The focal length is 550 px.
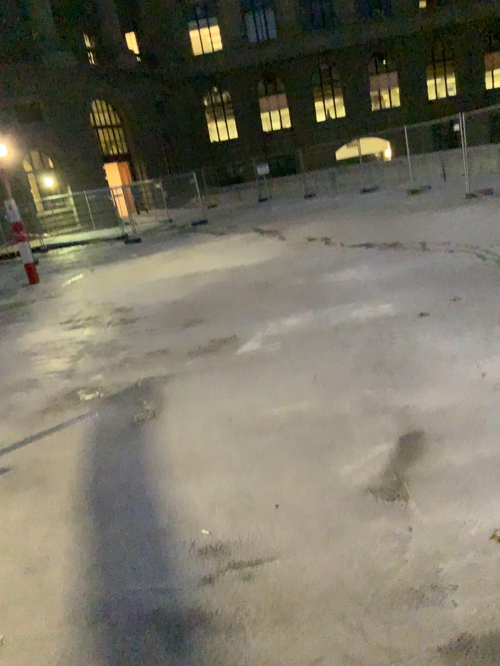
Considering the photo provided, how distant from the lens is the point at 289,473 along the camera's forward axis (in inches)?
122

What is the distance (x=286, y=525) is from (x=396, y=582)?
605 mm

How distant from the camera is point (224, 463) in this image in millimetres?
3318

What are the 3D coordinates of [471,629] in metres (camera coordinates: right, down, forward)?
(0.79, 1.08, 1.97)

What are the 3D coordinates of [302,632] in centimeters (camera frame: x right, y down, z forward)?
(20, 116, 210)

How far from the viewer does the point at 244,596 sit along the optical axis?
7.56 feet

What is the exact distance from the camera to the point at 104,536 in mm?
2832

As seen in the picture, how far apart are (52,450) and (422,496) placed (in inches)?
99.0

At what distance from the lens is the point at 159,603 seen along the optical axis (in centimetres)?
235

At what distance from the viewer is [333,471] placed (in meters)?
3.05

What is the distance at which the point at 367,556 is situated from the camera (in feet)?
7.80

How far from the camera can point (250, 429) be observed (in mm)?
3709

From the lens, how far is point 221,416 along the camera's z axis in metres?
3.98

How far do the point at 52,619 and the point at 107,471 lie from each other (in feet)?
3.72

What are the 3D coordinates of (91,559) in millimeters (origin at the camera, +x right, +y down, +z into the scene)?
(-762, 1130, 2682)

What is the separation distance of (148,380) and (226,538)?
2.51m
